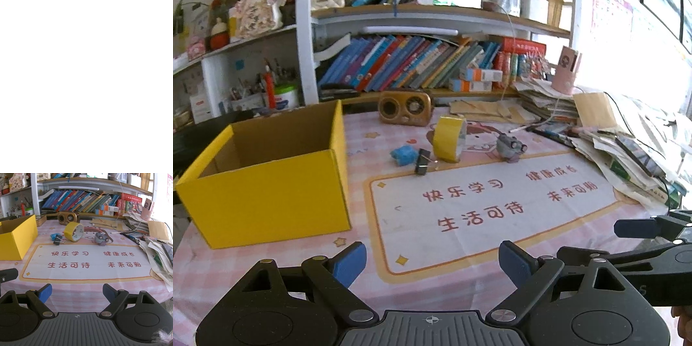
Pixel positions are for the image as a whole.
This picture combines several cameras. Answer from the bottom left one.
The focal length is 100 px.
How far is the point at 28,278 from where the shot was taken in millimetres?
255

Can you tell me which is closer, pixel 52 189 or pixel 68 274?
pixel 68 274

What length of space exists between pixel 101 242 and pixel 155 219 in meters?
0.492

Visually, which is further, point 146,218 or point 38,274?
point 146,218

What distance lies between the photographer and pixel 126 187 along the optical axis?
1.980ft

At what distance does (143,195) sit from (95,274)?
0.989 m

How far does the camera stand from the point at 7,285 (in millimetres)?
238

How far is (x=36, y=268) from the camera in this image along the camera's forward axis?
0.947 ft

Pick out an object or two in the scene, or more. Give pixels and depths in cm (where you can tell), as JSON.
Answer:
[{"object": "brown retro radio", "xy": [68, 217], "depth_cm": 53.6}, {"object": "black binder clip", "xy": [58, 241], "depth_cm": 38.9}, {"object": "phone", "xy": [172, 255]}, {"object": "yellow tape roll", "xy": [74, 231]}, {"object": "open yellow cardboard box", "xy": [8, 241], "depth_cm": 25.1}, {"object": "small grey toy", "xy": [101, 238], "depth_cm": 39.1}]

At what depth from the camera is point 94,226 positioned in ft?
1.950

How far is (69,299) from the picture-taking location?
0.237 metres

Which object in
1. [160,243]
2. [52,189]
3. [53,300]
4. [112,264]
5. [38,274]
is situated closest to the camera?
[53,300]

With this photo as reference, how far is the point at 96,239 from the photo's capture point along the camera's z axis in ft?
1.304

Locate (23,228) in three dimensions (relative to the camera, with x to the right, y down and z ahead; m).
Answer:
(-0.236, -0.119, 0.309)

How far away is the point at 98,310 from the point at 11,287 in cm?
26.8

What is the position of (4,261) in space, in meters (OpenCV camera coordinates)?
(-0.322, 0.005, 0.297)

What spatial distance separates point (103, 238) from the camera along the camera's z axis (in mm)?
392

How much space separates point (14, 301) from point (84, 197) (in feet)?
2.620
